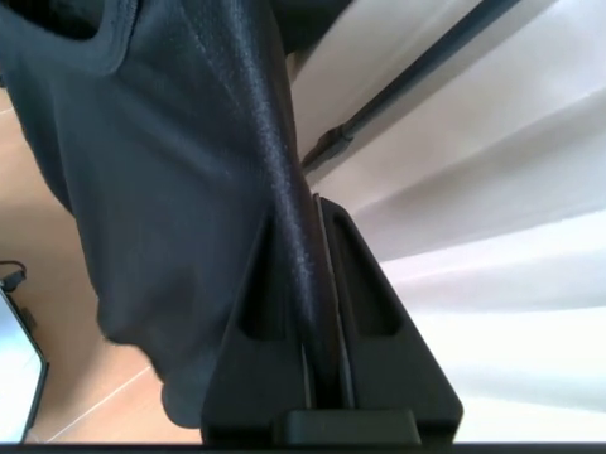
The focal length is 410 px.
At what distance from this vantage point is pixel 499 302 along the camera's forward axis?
704 millimetres

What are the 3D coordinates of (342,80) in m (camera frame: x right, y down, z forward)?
(0.073, -0.273, 0.760)

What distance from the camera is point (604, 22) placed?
18.01 inches

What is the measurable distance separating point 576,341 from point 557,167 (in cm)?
25.9

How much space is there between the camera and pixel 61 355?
0.984 metres

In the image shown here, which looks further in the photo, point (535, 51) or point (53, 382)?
point (53, 382)

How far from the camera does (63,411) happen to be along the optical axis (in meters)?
0.965

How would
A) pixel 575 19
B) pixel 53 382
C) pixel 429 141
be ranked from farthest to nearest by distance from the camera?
pixel 53 382
pixel 429 141
pixel 575 19

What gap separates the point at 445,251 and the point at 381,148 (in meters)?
0.220

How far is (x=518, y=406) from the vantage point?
2.481 feet

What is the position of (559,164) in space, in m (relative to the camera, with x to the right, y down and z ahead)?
(0.334, -0.081, 0.547)

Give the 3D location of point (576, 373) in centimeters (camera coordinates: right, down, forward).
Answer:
(41.2, 22.3, 63.4)

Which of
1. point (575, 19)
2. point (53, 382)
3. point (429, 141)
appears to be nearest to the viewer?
point (575, 19)

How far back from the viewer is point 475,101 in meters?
0.604

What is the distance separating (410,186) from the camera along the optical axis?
815mm

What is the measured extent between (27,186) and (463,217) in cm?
105.8

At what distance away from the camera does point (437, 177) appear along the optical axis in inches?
29.63

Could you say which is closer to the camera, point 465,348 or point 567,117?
point 567,117

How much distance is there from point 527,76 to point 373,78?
24.2cm

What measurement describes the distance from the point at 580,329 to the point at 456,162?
0.311 metres

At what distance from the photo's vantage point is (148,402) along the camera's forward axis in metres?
1.060

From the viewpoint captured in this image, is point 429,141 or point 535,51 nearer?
point 535,51

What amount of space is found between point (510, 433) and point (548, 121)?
1.937ft
